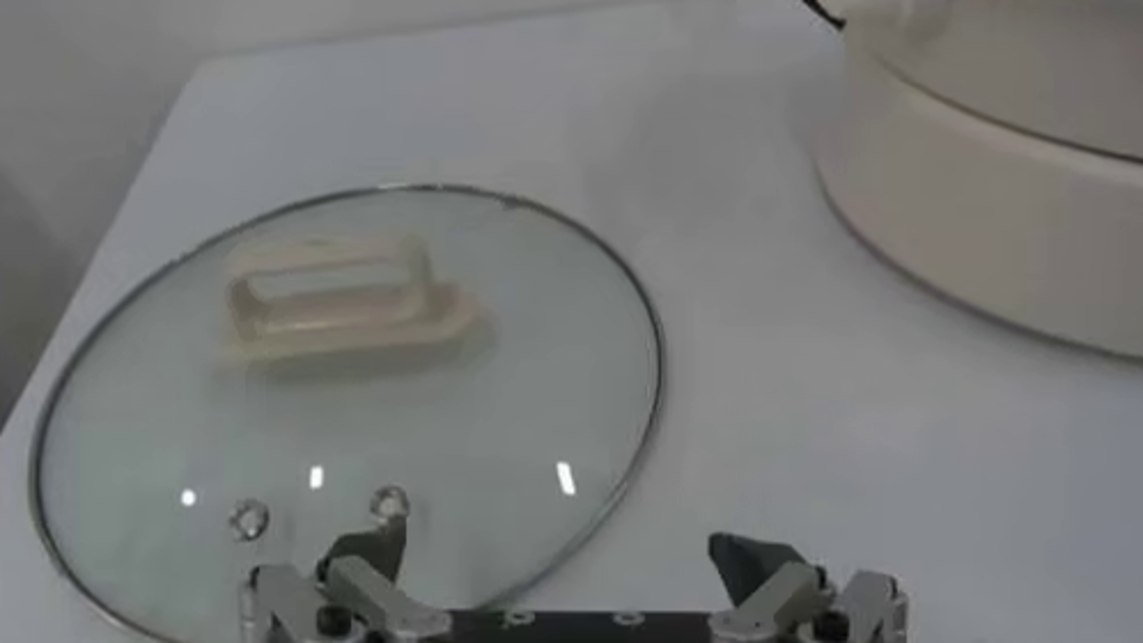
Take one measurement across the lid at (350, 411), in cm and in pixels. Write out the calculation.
True span ≈ 27.8 cm
Edges: (34, 481), (659, 344)
Span in the image = √((659 − 34)² + (481 − 344)²) = 640 px
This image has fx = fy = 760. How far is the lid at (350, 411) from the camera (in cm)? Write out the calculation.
Distance from the camera = focal length × true span / span in the image = 760 × 27.8 / 640 = 33.0 cm
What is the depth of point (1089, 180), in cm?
27.6
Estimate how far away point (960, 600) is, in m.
0.254
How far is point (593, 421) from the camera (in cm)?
31.7
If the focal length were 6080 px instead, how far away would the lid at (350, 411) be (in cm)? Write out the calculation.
Distance from the camera = focal length × true span / span in the image = 6080 × 27.8 / 640 = 264.1 cm
